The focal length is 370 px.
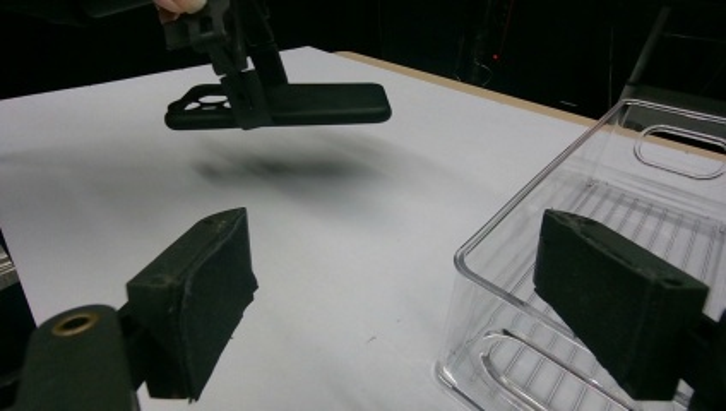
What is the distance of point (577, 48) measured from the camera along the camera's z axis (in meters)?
1.700

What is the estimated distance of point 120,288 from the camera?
0.710 ft

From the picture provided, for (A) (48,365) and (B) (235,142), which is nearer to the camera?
(A) (48,365)

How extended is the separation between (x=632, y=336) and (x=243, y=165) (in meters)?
0.317

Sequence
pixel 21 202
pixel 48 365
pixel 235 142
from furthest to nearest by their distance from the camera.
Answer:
pixel 235 142, pixel 21 202, pixel 48 365

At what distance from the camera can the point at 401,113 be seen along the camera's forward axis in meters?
0.444

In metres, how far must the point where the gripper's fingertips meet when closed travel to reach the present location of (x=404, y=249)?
0.141

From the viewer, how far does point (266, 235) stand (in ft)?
0.847

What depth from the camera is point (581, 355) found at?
114mm

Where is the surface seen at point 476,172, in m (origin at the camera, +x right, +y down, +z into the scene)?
(0.104, -0.030, 0.337)

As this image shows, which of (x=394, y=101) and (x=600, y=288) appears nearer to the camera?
(x=600, y=288)

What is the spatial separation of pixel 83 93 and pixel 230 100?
363 millimetres

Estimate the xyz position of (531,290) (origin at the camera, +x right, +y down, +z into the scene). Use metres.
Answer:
(0.100, 0.051, 0.219)

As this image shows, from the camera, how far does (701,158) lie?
366 mm

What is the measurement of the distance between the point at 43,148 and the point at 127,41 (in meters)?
0.873

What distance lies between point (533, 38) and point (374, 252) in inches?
78.14

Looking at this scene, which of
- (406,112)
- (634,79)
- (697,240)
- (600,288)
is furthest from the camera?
(634,79)

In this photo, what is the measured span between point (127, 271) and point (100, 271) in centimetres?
1.7

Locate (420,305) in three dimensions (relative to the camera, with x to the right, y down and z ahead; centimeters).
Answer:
(3.3, 5.7, 21.1)

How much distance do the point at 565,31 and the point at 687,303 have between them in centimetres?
204.3

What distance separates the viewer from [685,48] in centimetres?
136.5

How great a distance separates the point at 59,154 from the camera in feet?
1.123

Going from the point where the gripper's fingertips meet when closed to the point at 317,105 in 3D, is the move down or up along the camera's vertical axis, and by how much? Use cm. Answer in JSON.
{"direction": "up", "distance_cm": 8.0}

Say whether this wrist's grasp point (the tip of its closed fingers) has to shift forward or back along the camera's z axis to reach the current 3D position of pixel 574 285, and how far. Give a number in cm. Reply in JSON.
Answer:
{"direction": "back", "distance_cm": 2.9}

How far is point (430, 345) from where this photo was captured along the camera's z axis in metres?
0.191

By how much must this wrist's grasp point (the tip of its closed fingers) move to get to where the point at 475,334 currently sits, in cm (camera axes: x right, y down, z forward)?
(3.6, 4.5, 3.6)

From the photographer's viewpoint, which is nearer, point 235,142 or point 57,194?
point 57,194
